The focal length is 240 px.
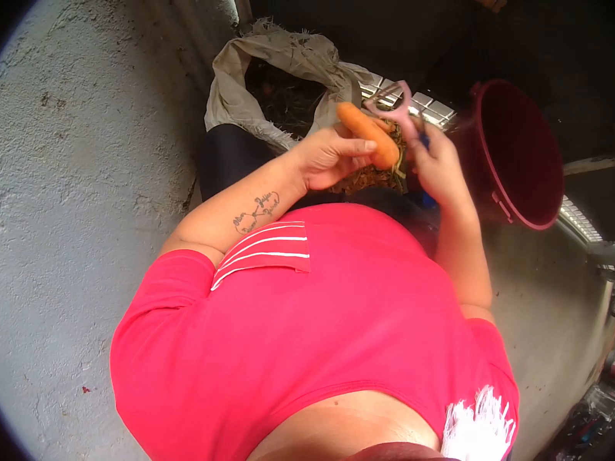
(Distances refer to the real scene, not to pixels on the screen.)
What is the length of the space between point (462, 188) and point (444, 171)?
0.036m

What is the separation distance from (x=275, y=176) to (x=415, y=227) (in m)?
0.257

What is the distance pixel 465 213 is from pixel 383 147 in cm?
14.0

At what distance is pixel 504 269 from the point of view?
36.38 inches

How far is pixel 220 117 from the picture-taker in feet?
1.831

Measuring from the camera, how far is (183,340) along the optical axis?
0.160 m

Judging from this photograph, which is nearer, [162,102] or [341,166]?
[341,166]

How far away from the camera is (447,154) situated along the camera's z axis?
25.6cm

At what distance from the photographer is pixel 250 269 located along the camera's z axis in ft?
0.704

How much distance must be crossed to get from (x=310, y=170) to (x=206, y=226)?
165 millimetres

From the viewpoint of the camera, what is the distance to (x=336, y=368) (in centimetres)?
16.4

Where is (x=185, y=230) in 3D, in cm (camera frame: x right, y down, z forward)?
(-18.1, 0.0, 31.8)

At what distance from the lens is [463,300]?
0.942 ft

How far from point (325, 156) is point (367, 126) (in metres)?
0.064

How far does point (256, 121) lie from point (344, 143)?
0.374 metres

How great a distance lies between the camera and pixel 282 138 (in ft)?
1.858

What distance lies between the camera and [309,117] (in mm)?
707

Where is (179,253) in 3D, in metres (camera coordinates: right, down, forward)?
(-0.158, 0.028, 0.262)

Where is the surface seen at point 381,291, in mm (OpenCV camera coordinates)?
(72, 59, 216)
